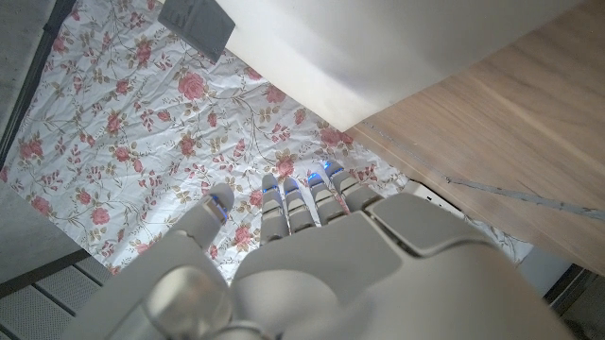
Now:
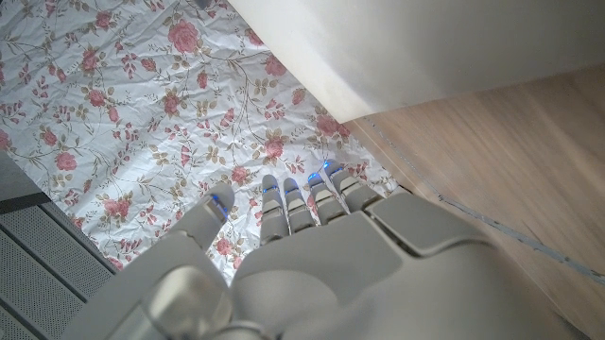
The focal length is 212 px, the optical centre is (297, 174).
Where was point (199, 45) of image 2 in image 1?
[206, 90]
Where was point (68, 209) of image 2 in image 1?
[105, 260]
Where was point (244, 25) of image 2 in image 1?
[242, 65]
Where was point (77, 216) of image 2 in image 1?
[113, 265]
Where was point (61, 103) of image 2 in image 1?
[93, 164]
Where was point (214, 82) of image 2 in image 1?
[223, 119]
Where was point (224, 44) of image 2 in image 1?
[227, 85]
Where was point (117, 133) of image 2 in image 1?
[143, 182]
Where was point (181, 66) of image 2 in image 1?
[192, 111]
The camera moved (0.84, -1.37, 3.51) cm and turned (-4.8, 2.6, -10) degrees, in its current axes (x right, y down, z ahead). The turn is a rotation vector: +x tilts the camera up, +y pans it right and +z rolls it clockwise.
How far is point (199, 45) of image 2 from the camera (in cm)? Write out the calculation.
Match in image 1: (206, 90)
Lens distortion: small, but non-square pixels can throw off triangulation
Depth by eye ≈ 59.5 cm
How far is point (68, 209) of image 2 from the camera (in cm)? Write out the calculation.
Match in image 1: (105, 260)
Lens distortion: small, but non-square pixels can throw off triangulation
Depth by eye ≈ 70.3 cm
